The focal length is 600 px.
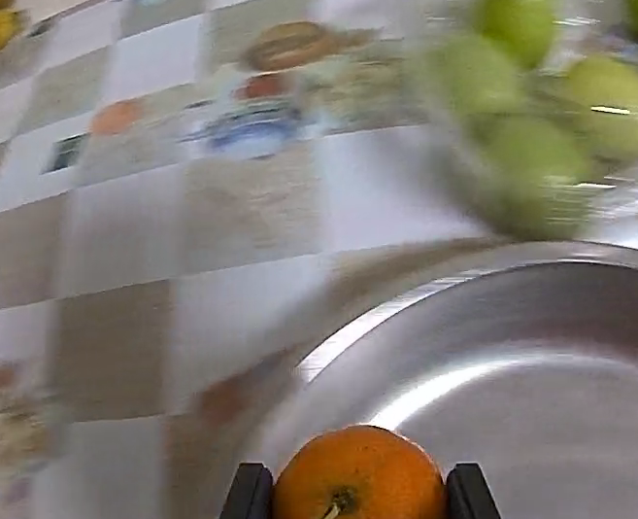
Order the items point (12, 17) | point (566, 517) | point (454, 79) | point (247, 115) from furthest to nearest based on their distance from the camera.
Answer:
1. point (12, 17)
2. point (247, 115)
3. point (454, 79)
4. point (566, 517)

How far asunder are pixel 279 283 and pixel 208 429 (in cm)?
6.5

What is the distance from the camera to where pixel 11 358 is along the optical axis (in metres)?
0.260

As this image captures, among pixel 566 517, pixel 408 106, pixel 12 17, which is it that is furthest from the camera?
pixel 12 17

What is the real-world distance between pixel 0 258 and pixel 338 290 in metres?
0.191

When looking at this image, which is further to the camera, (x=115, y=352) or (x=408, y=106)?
(x=408, y=106)

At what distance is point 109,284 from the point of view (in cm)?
26.4

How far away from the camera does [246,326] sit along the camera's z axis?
23.6cm

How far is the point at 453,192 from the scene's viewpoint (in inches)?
9.60

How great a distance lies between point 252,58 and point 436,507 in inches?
10.56

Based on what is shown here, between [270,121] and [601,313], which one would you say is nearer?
[601,313]

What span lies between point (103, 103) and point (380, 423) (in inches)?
9.82

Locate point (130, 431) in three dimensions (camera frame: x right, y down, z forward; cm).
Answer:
(-7.7, 6.8, 22.7)

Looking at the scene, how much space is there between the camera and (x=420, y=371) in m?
0.200

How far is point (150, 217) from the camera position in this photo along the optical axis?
0.906 ft

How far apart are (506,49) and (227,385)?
0.585 ft

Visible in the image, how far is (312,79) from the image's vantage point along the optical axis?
11.59 inches

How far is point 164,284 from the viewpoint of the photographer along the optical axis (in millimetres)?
256

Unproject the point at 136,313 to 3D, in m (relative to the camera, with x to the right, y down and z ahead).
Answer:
(-0.080, 0.022, 0.252)

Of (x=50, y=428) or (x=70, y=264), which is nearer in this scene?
(x=50, y=428)

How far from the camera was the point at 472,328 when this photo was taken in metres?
0.197

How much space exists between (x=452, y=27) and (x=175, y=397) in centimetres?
19.0

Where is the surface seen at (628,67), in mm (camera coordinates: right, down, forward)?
(125, -83, 213)
